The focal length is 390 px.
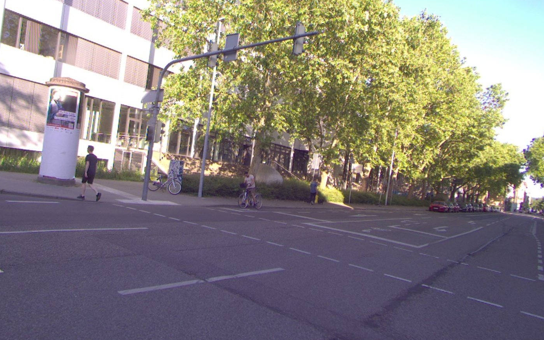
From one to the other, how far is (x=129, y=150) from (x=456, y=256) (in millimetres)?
23583

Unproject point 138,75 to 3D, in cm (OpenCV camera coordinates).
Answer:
(-1078, -730, 3030)

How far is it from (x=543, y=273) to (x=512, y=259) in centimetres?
221

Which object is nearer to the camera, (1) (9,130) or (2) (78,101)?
(2) (78,101)

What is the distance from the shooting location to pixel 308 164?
52002mm

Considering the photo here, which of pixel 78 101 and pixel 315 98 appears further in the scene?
pixel 315 98

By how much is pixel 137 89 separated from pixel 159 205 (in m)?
18.9

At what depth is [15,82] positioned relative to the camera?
22.7 meters

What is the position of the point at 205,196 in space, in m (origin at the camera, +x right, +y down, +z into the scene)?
(-3.38, 1.31, 19.21)

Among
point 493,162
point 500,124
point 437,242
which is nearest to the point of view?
point 437,242

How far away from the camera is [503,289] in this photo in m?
7.97

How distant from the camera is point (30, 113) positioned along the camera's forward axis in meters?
23.7

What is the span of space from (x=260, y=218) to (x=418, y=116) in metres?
27.0

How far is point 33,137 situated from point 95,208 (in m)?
17.0

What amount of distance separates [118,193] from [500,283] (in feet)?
43.4

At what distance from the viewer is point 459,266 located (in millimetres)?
9956

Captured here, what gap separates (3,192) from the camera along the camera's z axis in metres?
11.3

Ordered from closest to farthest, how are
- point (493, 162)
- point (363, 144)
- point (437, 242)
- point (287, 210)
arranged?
point (437, 242), point (287, 210), point (363, 144), point (493, 162)

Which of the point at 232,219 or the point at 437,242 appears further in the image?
the point at 437,242

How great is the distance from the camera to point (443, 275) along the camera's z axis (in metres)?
8.39

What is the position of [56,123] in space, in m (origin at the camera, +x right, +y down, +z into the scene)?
(-8.60, -1.79, 14.62)

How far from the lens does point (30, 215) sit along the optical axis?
7.90m

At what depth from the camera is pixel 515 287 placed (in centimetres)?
845
